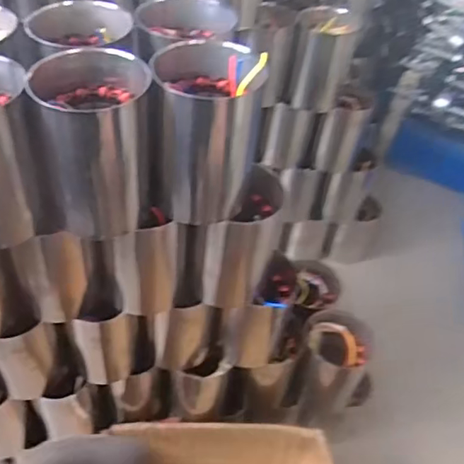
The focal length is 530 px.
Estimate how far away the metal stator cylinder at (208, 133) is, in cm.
46.9
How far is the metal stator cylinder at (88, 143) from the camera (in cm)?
45.1
